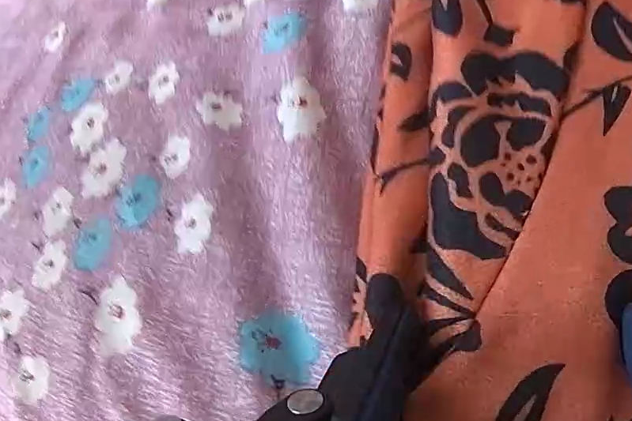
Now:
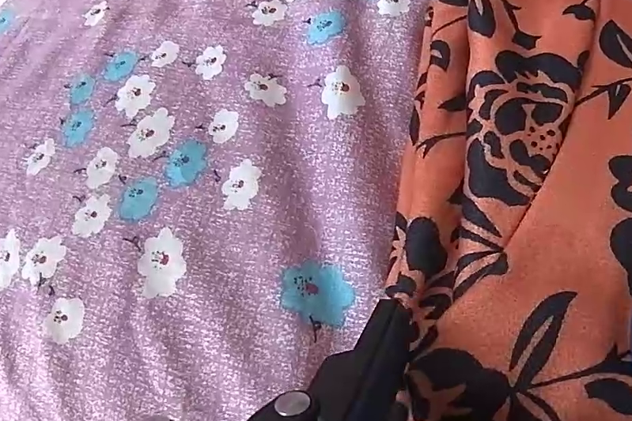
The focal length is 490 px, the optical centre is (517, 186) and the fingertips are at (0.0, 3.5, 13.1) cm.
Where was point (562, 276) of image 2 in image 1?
[546, 345]
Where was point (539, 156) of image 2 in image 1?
[517, 193]
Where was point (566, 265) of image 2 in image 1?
[551, 330]
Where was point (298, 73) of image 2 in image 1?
[255, 88]
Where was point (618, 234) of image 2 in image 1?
[612, 289]
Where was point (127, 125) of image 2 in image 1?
[81, 160]
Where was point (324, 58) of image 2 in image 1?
[280, 69]
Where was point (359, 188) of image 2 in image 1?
[319, 223]
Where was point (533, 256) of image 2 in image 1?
[511, 324]
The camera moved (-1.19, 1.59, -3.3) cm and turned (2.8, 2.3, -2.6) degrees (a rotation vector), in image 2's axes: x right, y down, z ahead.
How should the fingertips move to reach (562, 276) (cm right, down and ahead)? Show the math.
In image 1: (546, 345)
Lens distortion: small
Without the rotation = (546, 345) rotated by (-2.8, -2.3, 2.6) degrees = (519, 372)
Disparity in y = 372 − 276 = 96 px
Pixels from centre = 372 − 186 = 186 px
Depth = (focal length × move down − pixels from centre × move ahead) ÷ disparity = (490 × 1.59 − 186 × (-3.3)) ÷ 96 = (779.1 − (-613.8)) ÷ 96 = 1392.9 ÷ 96 = 14.5 cm
Right of the camera = (x − centre x) × depth ÷ focal length = (562 − 517) × 14.5 ÷ 490 = 1.3 cm
Down from the camera = (y − centre y) × depth ÷ focal length = (276 − 186) × 14.5 ÷ 490 = 2.7 cm
Offset = (right, down, depth) − fingertips = (1.3, 2.7, 14.5) − (0.0, 3.5, 13.1) = (1.3, -0.8, 1.4) cm
Between the fingers? no
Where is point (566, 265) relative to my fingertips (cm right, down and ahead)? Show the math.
In image 1: (551, 330)
Lens distortion: small
Without the rotation = (551, 330) rotated by (-2.8, -2.3, 2.6) degrees = (524, 357)
Disparity in y = 357 − 265 = 92 px
Pixels from centre = 357 − 186 = 171 px
Depth = (focal length × move down − pixels from centre × move ahead) ÷ disparity = (490 × 1.59 − 171 × (-3.3)) ÷ 92 = (779.1 − (-564.3)) ÷ 92 = 1343.4 ÷ 92 = 14.6 cm
Right of the camera = (x − centre x) × depth ÷ focal length = (566 − 517) × 14.6 ÷ 490 = 1.5 cm
Down from the camera = (y − centre y) × depth ÷ focal length = (265 − 186) × 14.6 ÷ 490 = 2.4 cm
Offset = (right, down, depth) − fingertips = (1.5, 2.4, 14.6) − (0.0, 3.5, 13.1) = (1.5, -1.1, 1.5) cm
Between the fingers? no
